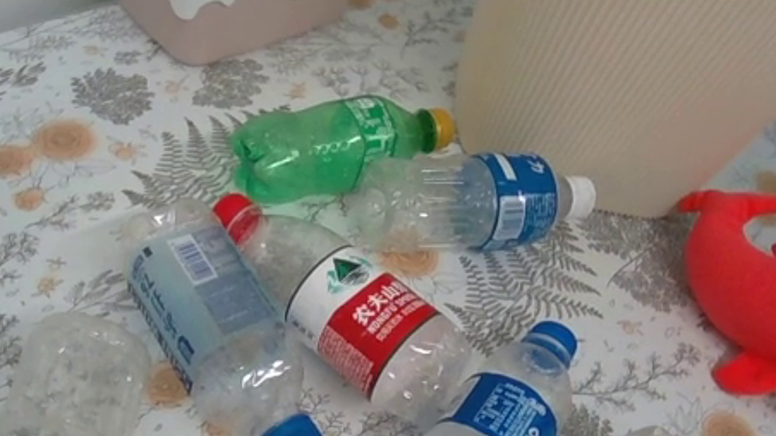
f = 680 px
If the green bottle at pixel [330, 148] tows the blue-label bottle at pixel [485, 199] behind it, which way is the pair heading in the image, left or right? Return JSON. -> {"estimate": "left"}
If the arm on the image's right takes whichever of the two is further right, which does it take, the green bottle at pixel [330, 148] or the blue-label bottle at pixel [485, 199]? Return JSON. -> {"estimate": "the blue-label bottle"}
